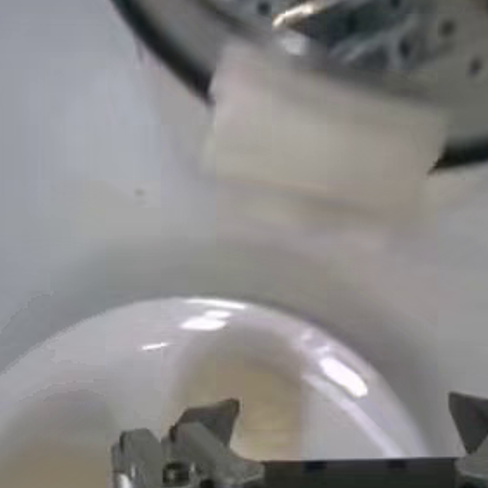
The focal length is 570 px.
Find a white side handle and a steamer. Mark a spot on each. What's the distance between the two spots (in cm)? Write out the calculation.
White side handle: at (324, 132), depth ≈ 20.0 cm
Steamer: at (466, 45), depth ≈ 27.2 cm
Gap across the image ≈ 9.1 cm
Depth gap = 27.2 - 20.0 = 7.2 cm
Straight-line distance = √(gap across the image² + depth gap²) = √(9.1² + 7.2²) = 11.6 cm
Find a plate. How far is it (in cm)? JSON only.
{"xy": [33, 426], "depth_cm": 33.5}
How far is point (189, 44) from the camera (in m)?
0.236
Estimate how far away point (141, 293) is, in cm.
37.1
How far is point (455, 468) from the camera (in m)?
0.155
